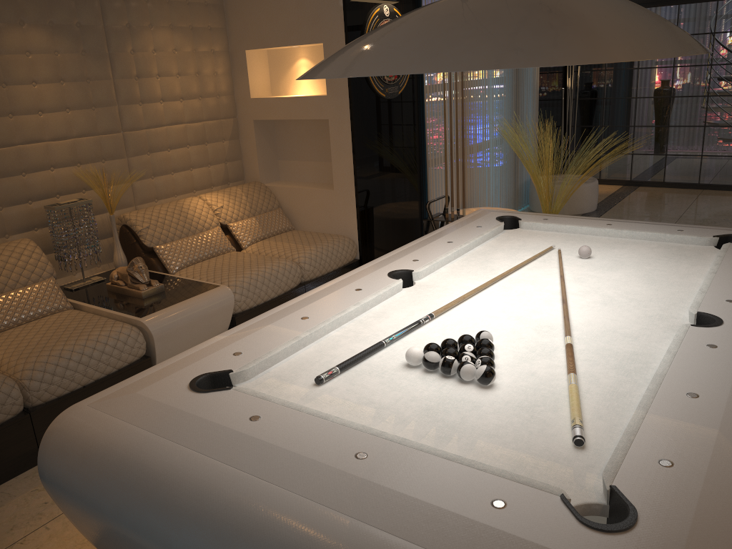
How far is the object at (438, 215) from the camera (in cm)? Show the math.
Endpoints: (447, 195), (424, 233)
Actual size ≈ 34.3 cm
Apparent size = √((447 - 424)² + (233 - 195)²) = 44 px
Focal length ≈ 630 px
Depth = focal length × actual size / apparent size = 630 × 34.3 / 44 = 491.1 cm
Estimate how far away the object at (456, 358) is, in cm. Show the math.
Endpoints: (406, 361), (493, 341)
Actual size ≈ 26.7 cm
Apparent size = √((493 - 406)² + (361 - 341)²) = 89 px
Depth = focal length × actual size / apparent size = 630 × 26.7 / 89 = 189.0 cm
